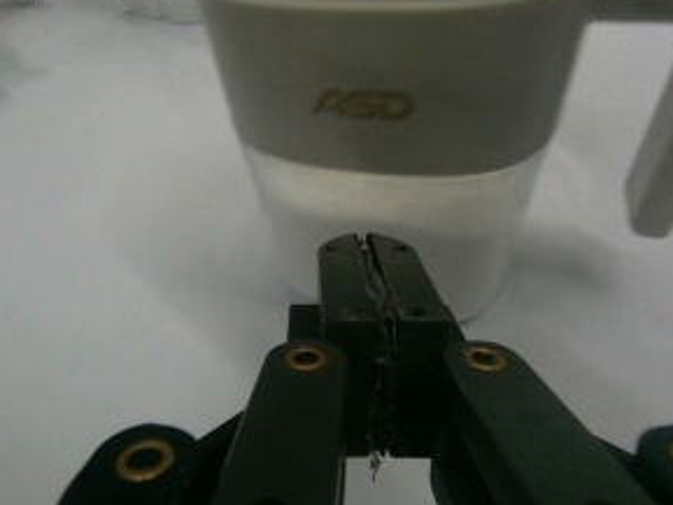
| viewer distance to pixel column 557, row 343 | 15.0 centimeters. |
| the jug at column 397, row 117 vs pixel column 143, row 205 closest | The jug at column 397, row 117. |
| pixel column 43, row 394 z distance from camera | 15.4 centimeters. |
| camera range gap pixel column 220, row 129 over pixel column 592, row 299 | 6.2 centimeters. |
